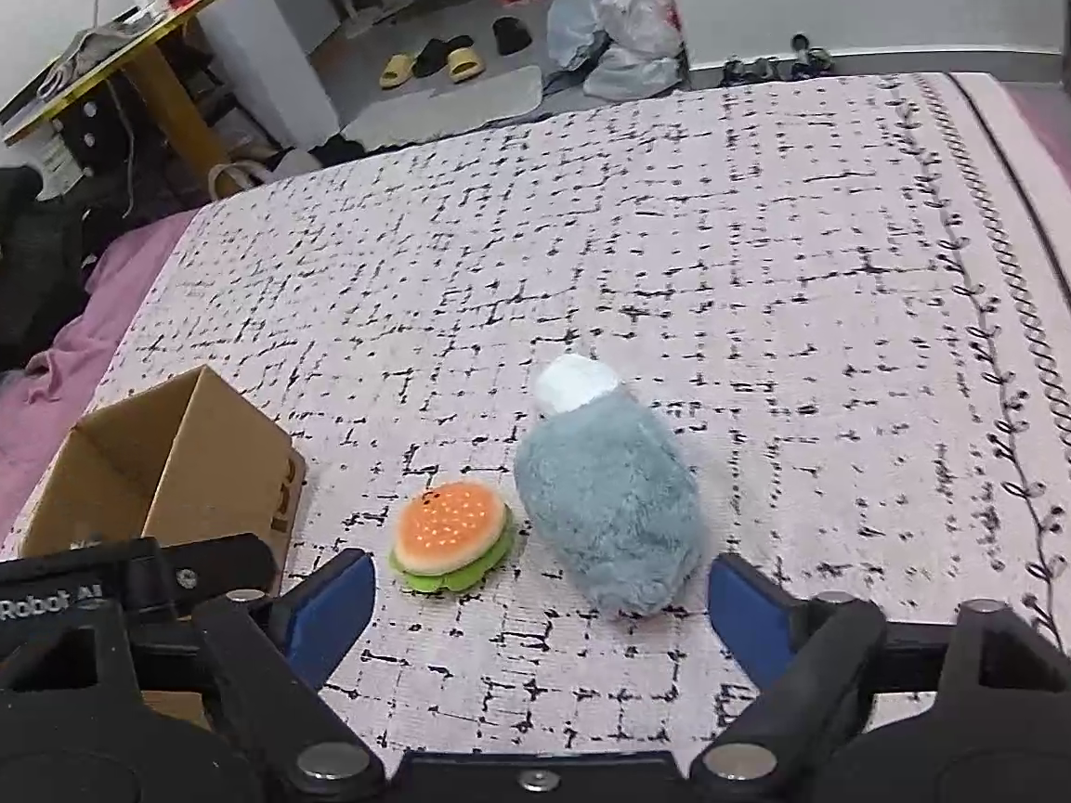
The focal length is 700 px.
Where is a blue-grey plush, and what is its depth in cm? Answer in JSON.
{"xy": [608, 493], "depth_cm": 27.4}
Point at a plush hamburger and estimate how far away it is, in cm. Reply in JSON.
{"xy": [453, 530], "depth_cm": 32.6}
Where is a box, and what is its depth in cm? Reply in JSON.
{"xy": [185, 459], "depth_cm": 31.9}
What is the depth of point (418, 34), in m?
2.526
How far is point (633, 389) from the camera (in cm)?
38.9
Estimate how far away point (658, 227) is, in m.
0.483
